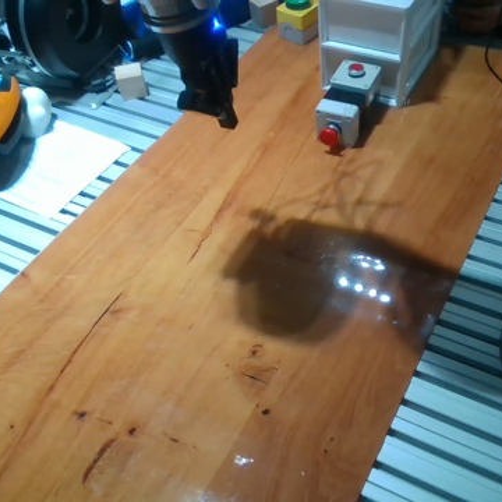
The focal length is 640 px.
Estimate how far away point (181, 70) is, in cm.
73.5
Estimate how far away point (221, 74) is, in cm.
78.6
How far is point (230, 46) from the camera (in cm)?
80.0
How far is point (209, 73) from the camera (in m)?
0.75
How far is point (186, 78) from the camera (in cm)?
74.5
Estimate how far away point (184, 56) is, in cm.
71.6
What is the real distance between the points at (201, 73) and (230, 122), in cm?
9.4
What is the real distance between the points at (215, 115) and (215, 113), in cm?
0.2
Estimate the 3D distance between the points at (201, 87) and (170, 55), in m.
0.05
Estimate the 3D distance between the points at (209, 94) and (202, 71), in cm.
4.0
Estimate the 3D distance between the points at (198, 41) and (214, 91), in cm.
8.2
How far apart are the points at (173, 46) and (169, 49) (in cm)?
1.0
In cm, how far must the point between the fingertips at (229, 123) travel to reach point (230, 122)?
2.1
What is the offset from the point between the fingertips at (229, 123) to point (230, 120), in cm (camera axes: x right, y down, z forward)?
0.4, 0.1, -2.1
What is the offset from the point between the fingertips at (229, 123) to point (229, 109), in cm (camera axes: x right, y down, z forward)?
0.2, -1.4, -1.8
